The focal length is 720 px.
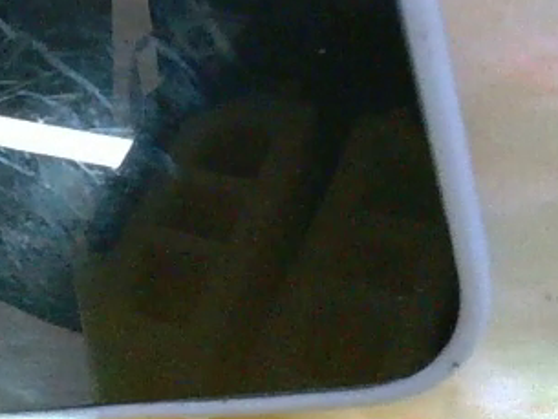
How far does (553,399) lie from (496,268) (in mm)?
19

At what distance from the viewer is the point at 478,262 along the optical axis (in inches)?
2.99

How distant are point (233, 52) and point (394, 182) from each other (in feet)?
0.07

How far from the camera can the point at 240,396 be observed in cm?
8.5

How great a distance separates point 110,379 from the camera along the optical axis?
0.09 metres

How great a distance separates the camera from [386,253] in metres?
0.07

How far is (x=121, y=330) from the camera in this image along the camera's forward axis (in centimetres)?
8.3

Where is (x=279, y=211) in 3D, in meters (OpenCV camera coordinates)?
(0.000, 0.000, 0.073)

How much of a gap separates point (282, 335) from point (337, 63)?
3.1 centimetres

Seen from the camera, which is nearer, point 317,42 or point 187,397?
point 317,42

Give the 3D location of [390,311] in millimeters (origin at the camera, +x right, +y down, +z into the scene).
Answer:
(11, 10, 77)

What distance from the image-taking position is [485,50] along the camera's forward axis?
6.6 cm

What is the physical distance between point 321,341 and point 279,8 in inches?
1.43

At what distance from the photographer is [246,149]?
0.07 meters

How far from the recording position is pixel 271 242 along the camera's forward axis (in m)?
0.07

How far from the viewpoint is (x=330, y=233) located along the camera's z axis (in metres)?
0.07

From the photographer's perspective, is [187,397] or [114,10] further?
[187,397]

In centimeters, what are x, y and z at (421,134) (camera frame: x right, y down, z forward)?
(1.3, -0.7, 6.8)

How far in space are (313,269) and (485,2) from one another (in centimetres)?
3.1
